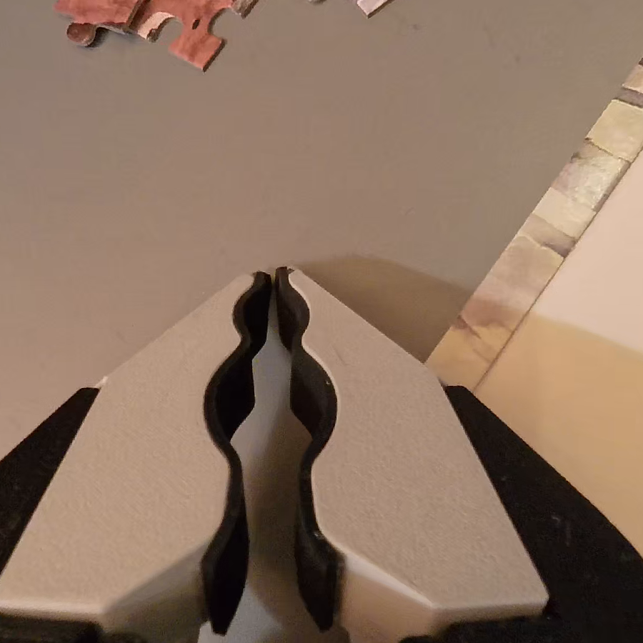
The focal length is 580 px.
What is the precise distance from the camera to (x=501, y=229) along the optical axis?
152mm

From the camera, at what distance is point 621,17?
0.163 meters

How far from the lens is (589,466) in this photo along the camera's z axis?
0.446 feet

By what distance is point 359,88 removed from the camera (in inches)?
6.50

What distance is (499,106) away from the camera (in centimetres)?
16.0

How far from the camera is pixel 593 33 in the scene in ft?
0.533

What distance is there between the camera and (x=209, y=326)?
111mm

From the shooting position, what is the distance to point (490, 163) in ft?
0.512

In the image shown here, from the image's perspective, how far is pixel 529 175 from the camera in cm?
15.4
